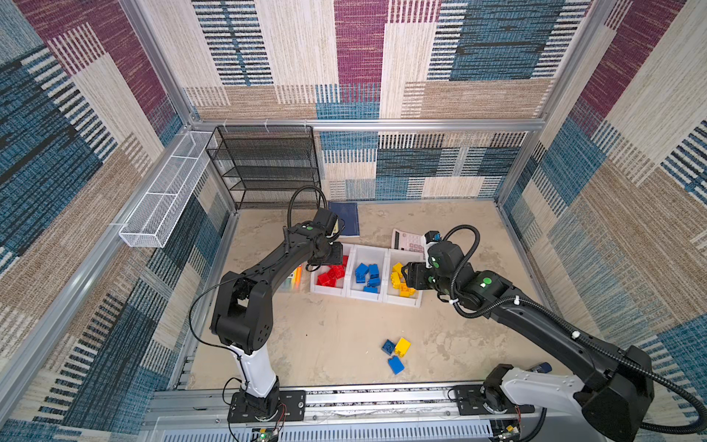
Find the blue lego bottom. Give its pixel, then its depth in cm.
(395, 364), 82.3 cm
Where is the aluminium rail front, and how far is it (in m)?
(415, 413), 0.741 m
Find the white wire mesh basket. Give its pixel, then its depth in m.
(150, 221), 0.719 m
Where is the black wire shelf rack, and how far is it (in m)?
(264, 166), 1.112 m
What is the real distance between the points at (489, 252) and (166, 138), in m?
1.158
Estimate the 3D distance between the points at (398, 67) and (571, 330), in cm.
78.3
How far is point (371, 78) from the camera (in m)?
0.856
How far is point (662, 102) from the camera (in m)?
0.595
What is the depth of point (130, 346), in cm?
70.4
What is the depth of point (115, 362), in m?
0.657
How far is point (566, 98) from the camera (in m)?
0.866
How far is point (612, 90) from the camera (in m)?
0.711
